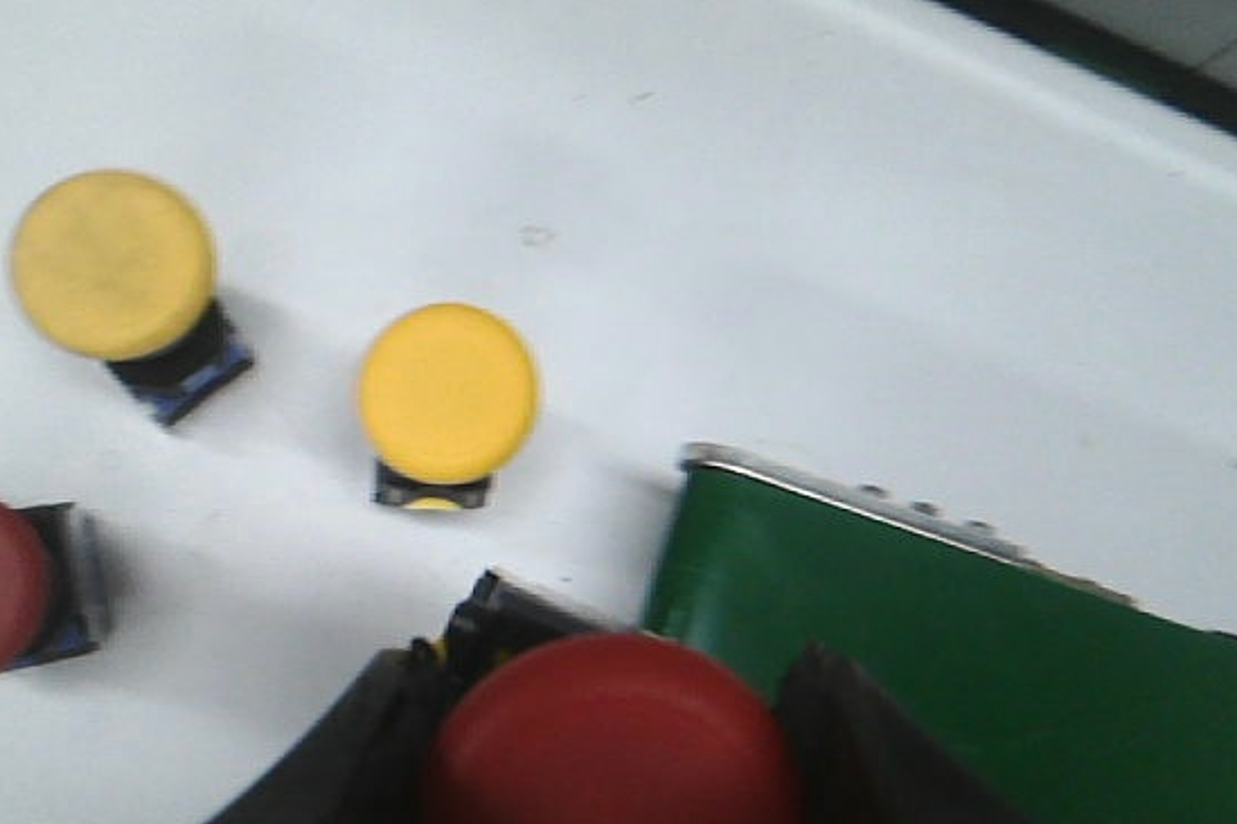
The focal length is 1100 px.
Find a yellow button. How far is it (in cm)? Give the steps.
Location: (109, 248)
Edges: (112, 172), (112, 359)
Size in the image = 359 - 172 = 187 px
Physical size: about 3.6 cm
Distance = focal length * physical size / size in the image = 1100 * 3.6 / 187 = 21.2 cm
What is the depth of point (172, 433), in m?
0.282
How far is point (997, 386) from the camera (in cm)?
33.4
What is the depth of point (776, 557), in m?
0.238
